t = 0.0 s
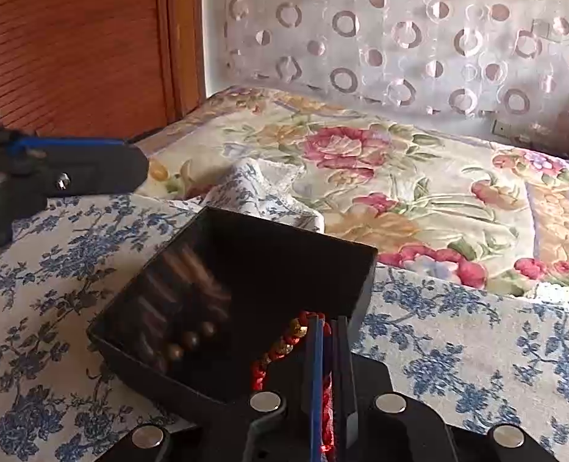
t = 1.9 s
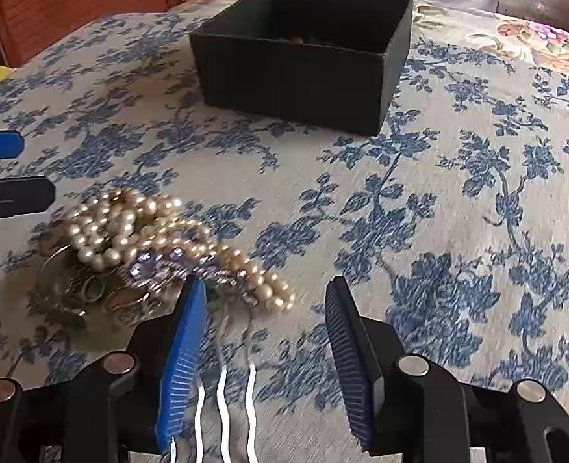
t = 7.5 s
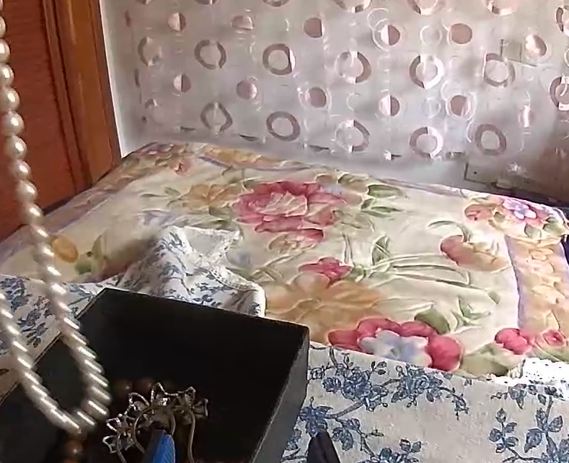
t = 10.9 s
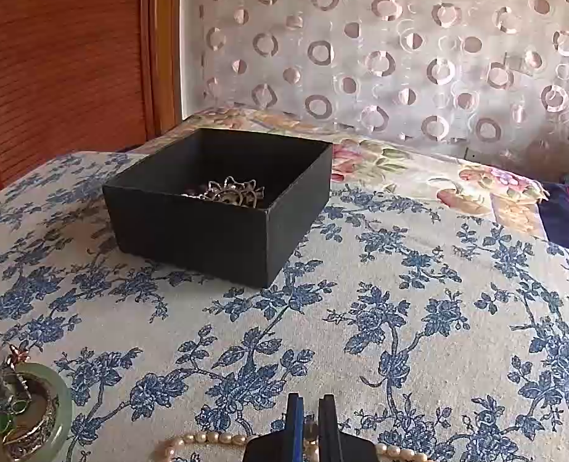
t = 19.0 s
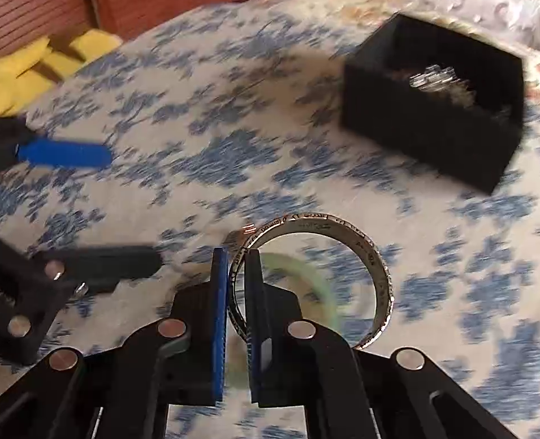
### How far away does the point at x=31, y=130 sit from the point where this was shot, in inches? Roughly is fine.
7 inches

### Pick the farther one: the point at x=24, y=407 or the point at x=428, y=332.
the point at x=428, y=332

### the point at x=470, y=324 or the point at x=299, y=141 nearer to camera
the point at x=470, y=324

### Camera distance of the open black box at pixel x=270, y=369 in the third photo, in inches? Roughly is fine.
9 inches

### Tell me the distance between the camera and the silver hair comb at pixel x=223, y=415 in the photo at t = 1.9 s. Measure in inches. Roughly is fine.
6 inches

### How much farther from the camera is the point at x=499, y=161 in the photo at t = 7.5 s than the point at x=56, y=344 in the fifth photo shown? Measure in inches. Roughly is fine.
66 inches

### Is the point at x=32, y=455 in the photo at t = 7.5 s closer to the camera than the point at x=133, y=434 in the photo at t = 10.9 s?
nope

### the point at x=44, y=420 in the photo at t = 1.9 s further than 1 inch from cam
yep

